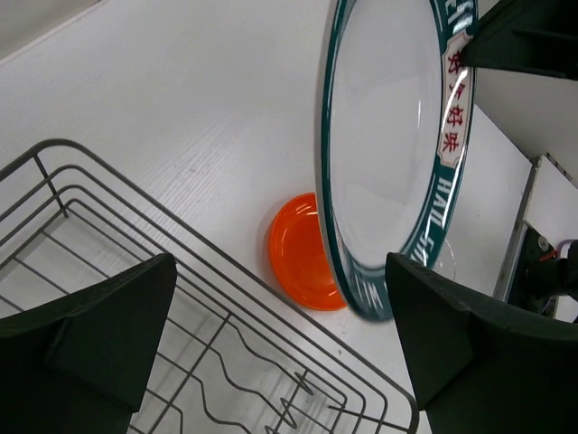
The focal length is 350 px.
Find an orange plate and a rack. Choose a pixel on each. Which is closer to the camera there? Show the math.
Orange plate: pixel (298, 257), depth ≈ 44.3 cm
Rack: pixel (246, 363), depth ≈ 38.8 cm
Compare the depths: 38.8 < 44.3
Closer: rack
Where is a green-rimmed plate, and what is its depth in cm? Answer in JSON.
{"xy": [396, 108], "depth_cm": 21.0}
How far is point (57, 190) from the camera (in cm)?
35.3
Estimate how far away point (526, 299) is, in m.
0.601
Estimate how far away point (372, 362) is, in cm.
45.7
